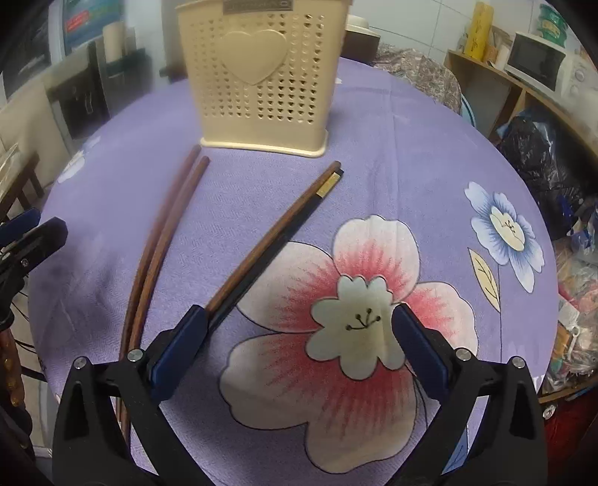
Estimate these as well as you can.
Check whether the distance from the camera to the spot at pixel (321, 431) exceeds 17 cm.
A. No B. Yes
A
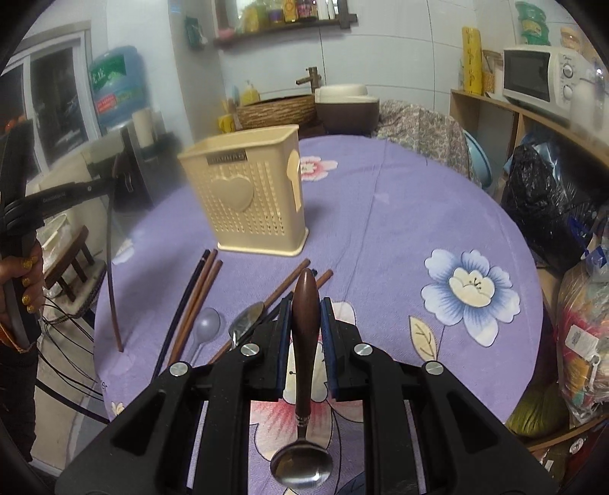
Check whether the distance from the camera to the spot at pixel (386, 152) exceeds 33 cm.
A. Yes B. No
A
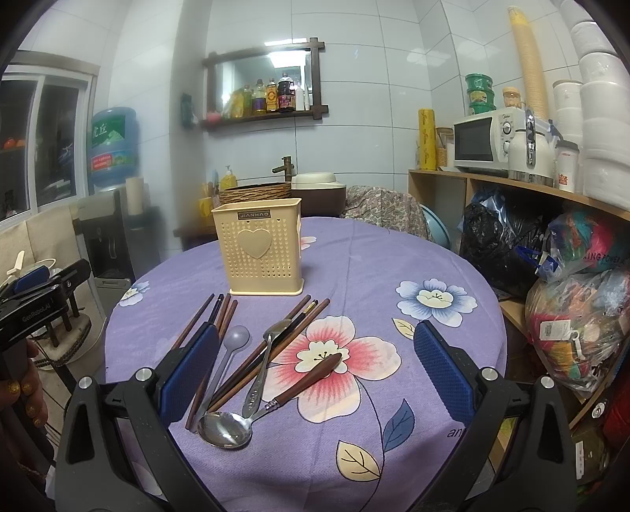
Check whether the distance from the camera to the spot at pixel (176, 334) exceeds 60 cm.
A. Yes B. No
B
